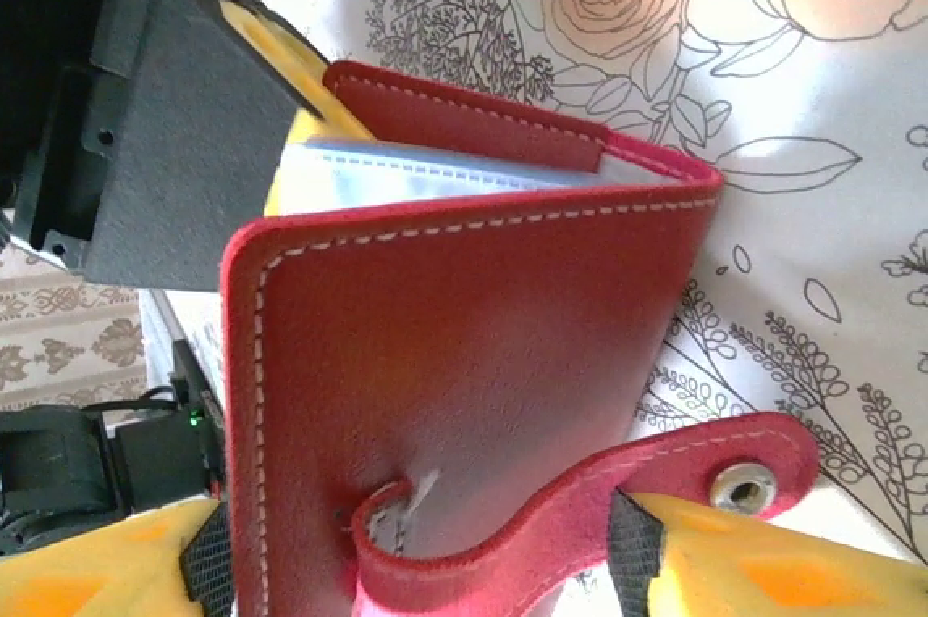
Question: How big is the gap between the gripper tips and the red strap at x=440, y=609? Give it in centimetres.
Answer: Roughly 1.3 cm.

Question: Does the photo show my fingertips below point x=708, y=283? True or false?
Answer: True.

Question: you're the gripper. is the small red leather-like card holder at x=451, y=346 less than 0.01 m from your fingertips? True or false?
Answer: False.

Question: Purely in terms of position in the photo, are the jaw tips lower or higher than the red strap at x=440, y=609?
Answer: Higher.

